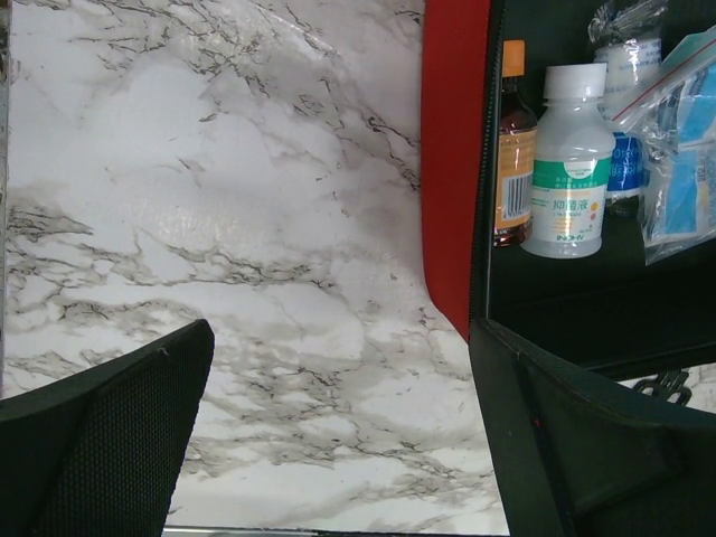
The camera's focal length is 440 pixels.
Would you say the brown bottle near column 512, row 145 is behind the surface at column 564, row 301, depth-wise, from the camera's view?
A) No
B) Yes
A

Is the surface at column 273, row 417 in excess of 50 cm from the lens?
A) Yes
B) No
B

Which is closer to where the photo was taken from, the surface at column 284, row 88 or the surface at column 187, row 294?
A) the surface at column 284, row 88
B) the surface at column 187, row 294
A

Of the surface at column 85, row 450 and the surface at column 247, row 514, which is a longer way from the camera?
A) the surface at column 247, row 514
B) the surface at column 85, row 450
A

Taking 60 cm as the threshold, is the surface at column 467, row 498 beyond it from the camera?
A) No
B) Yes
A

